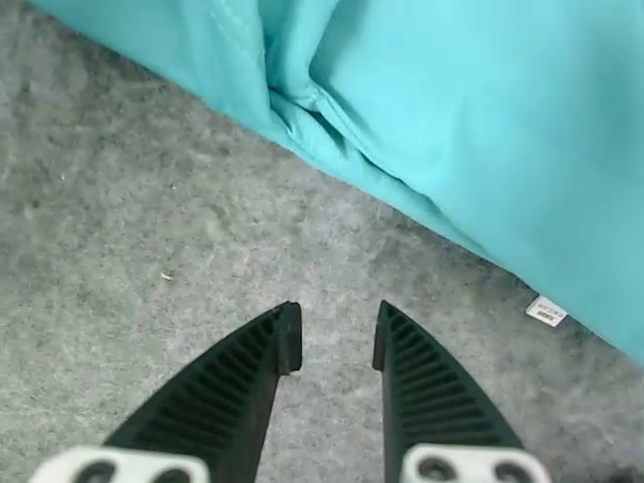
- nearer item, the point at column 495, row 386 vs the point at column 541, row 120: The point at column 541, row 120
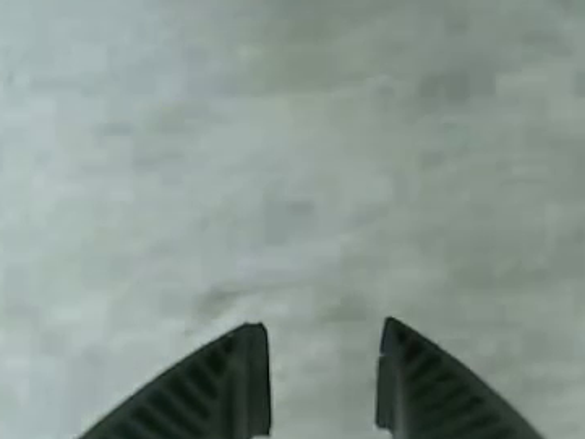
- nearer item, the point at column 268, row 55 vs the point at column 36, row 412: The point at column 268, row 55
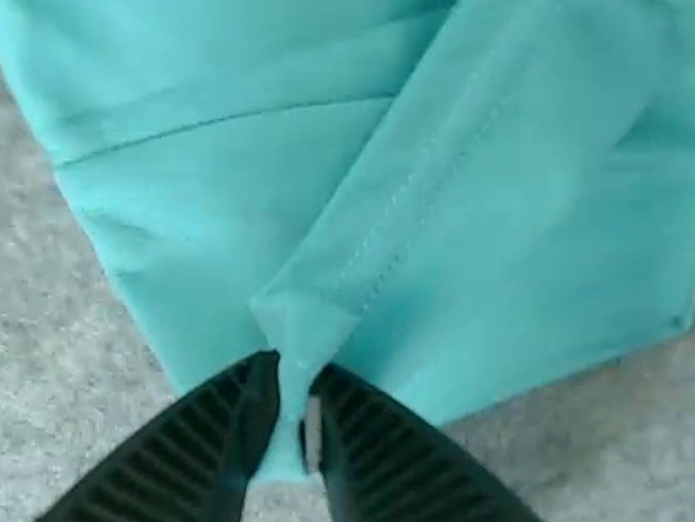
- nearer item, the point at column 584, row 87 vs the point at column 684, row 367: The point at column 584, row 87
